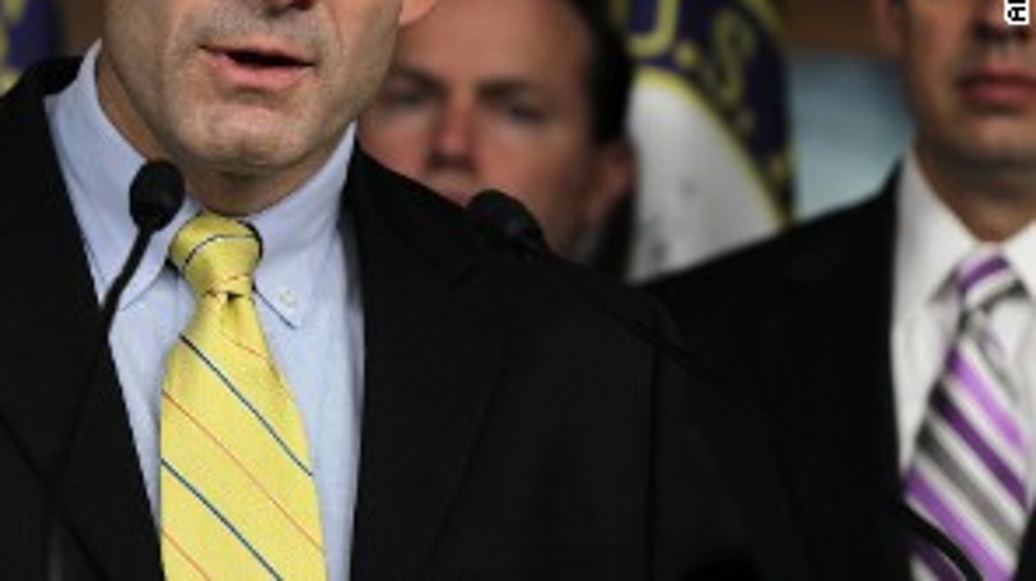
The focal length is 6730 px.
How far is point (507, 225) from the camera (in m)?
4.887
